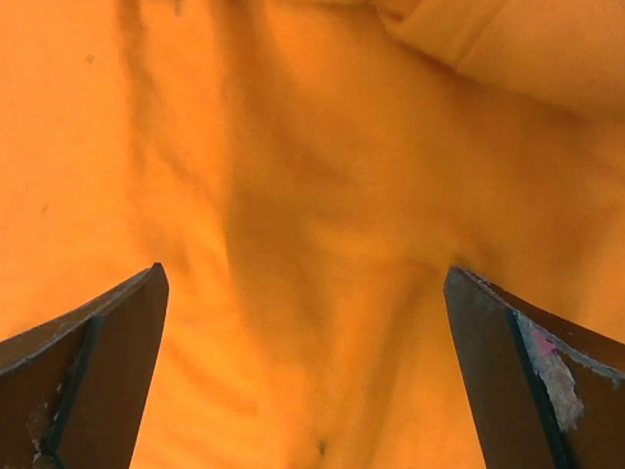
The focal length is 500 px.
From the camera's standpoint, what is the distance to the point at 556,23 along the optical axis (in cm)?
12.3

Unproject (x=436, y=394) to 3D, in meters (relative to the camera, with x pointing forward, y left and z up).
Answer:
(0.169, -0.041, -0.053)

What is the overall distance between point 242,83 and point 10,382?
115 mm

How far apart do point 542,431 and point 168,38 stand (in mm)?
156

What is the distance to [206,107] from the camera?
0.551 ft

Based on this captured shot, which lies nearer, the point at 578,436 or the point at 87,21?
the point at 578,436

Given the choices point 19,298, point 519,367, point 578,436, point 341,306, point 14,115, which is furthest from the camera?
point 19,298

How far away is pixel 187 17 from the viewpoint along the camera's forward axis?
162 mm

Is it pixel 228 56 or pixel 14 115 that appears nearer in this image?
pixel 228 56

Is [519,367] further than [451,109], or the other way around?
[451,109]

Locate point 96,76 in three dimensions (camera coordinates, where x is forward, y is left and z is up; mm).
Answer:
(179, 79, 58)

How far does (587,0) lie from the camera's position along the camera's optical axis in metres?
0.121

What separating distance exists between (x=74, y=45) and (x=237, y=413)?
0.150m

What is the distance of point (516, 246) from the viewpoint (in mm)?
150

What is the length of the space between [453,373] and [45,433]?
0.402 ft

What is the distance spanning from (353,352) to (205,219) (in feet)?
0.228

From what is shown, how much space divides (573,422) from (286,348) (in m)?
0.112

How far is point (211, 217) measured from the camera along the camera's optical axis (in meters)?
0.177

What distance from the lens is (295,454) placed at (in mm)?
189

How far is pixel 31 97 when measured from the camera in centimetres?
18.9

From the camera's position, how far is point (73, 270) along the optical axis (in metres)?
0.201

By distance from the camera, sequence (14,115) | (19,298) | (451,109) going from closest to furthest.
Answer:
(451,109)
(14,115)
(19,298)

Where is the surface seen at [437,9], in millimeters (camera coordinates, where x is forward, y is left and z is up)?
(131, -34, 61)
